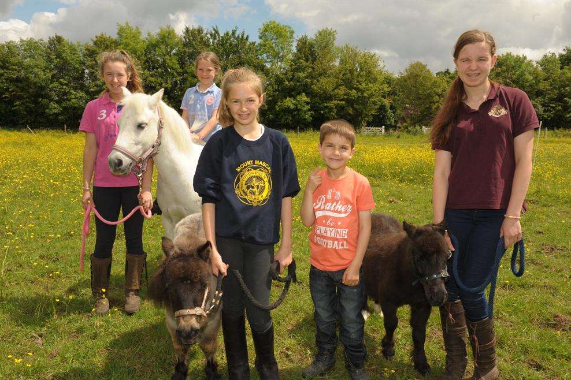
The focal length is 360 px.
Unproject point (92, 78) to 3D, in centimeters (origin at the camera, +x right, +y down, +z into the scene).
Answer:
(-2559, -1473, 4778)

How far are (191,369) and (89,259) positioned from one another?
144 inches

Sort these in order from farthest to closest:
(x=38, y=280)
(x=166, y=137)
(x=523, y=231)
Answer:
(x=523, y=231), (x=38, y=280), (x=166, y=137)

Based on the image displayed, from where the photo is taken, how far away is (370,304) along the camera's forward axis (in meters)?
4.73

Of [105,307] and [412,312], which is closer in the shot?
[412,312]

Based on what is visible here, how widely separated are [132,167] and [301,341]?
2.61m

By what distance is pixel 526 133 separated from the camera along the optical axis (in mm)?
2732

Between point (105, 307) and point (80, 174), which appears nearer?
point (105, 307)

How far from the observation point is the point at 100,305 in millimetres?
4383

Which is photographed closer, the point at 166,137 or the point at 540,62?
the point at 166,137

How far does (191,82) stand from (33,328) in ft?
161

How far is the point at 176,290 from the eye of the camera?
2746 mm

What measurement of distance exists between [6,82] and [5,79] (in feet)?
2.83

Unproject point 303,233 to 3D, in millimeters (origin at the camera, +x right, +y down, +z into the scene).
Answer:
(385, 911, 7641)

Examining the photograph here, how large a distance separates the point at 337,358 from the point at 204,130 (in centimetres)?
338

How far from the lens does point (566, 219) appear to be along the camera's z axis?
829 centimetres

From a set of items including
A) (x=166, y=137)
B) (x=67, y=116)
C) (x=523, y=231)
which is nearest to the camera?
(x=166, y=137)

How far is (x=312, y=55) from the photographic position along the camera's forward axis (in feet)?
166

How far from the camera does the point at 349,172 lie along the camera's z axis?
3.24 metres

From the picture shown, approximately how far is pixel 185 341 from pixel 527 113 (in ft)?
10.1

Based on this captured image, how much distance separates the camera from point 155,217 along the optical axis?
28.1 feet

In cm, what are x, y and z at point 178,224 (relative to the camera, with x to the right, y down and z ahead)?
(-116, 37, 392)

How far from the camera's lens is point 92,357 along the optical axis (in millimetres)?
3607
